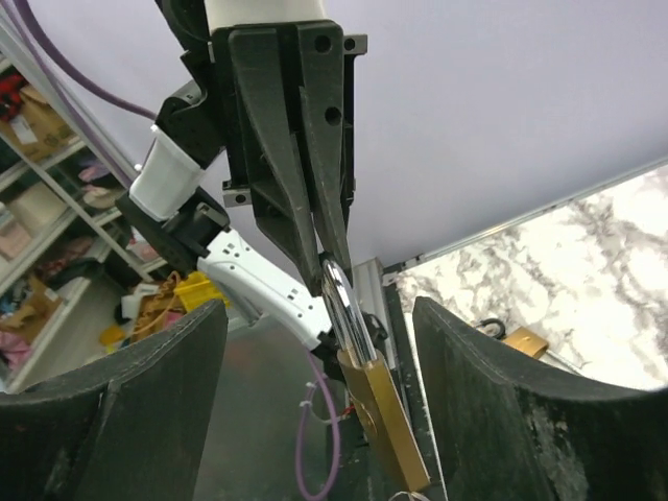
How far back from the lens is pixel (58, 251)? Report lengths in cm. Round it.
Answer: I'd say 243 cm.
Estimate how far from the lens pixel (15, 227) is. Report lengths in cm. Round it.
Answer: Depth: 206 cm.
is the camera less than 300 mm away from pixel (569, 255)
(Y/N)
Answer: N.
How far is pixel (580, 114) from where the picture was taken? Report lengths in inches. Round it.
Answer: Somewhere near 27 in.
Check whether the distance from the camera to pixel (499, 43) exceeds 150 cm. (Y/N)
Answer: N.
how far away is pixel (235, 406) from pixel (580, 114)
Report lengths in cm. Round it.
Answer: Approximately 79 cm.
